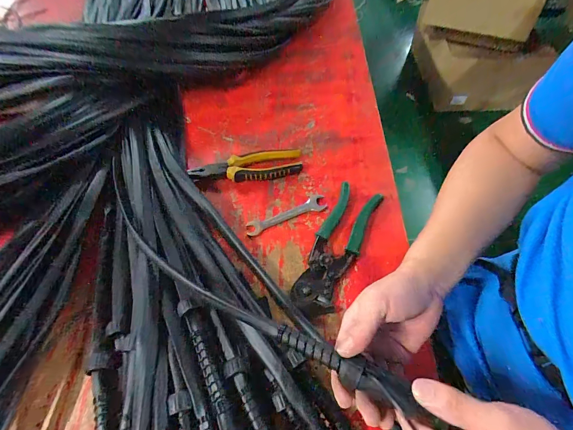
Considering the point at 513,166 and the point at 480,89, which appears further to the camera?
the point at 480,89

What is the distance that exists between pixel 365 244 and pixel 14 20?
4.589 ft

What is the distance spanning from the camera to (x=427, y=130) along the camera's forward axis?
5.487 ft

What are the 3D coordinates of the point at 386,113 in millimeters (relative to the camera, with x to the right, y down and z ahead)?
(562, -571, 1716)

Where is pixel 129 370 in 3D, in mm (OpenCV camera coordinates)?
(-171, 169, 332)

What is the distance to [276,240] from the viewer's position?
1.513ft

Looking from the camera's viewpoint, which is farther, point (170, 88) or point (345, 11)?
point (345, 11)

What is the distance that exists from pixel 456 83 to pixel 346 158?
1.48 meters

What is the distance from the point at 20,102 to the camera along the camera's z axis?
61.0 centimetres

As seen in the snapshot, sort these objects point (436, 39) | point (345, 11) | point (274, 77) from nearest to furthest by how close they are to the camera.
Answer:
point (274, 77) → point (345, 11) → point (436, 39)

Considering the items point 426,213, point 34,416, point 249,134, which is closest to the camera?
point 34,416

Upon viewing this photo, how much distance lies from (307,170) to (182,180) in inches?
8.37

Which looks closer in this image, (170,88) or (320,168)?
(320,168)

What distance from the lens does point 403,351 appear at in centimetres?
33.2

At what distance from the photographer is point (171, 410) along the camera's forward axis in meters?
0.31

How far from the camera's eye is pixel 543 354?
0.31 m

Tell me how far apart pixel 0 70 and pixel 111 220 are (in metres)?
0.44

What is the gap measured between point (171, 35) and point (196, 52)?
0.05m

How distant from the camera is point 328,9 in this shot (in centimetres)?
83.2

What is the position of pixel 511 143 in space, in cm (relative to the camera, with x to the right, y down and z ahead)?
(27.8, -8.8, 37.6)

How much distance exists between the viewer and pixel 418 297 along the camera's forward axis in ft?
1.04

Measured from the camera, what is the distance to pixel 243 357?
33.9 centimetres

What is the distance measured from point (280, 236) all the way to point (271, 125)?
251mm
